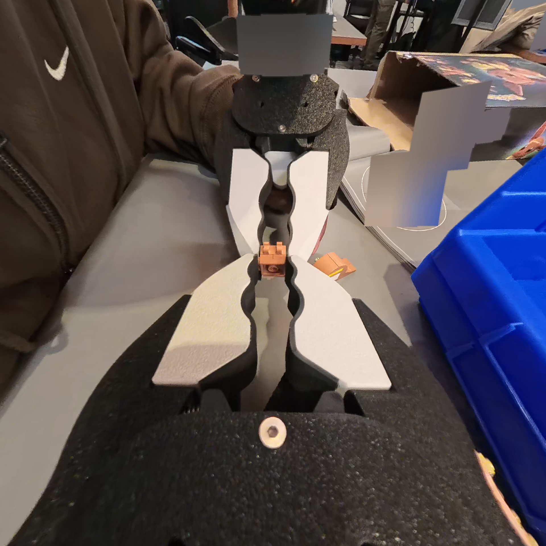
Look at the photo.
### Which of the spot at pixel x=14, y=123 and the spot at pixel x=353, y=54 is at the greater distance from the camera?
the spot at pixel x=353, y=54

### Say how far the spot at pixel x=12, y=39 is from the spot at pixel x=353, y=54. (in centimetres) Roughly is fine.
392 cm

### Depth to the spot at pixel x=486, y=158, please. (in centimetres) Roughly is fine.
36 cm

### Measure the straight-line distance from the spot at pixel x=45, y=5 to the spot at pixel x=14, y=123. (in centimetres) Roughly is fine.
9 cm

